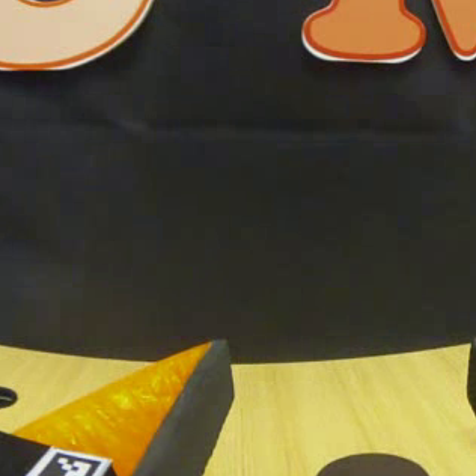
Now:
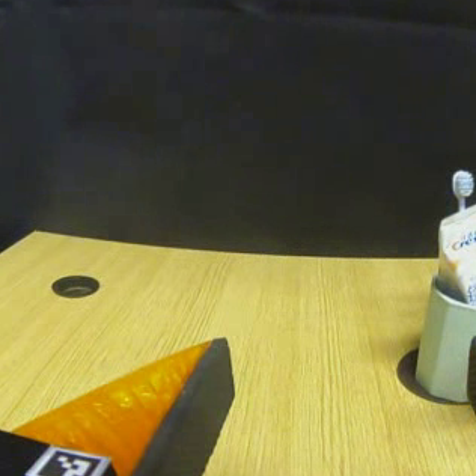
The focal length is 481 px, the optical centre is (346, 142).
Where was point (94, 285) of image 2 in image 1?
[13, 395]
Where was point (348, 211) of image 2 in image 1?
[259, 323]
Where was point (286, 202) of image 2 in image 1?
[194, 317]
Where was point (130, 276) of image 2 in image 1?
[49, 385]
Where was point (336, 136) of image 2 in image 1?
[235, 249]
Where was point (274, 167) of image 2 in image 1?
[176, 284]
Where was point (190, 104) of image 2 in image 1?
[82, 222]
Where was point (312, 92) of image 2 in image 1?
[204, 206]
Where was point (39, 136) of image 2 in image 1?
out of view
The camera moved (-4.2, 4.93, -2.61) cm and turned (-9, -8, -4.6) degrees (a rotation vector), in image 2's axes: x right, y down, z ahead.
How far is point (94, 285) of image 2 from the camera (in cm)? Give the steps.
In image 1: (13, 395)
Lens distortion: too large to triangulate
Estimated depth ≈ 47.0 cm
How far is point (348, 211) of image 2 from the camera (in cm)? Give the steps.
In image 1: (259, 323)
Lens distortion: too large to triangulate
Estimated depth ≈ 56.1 cm
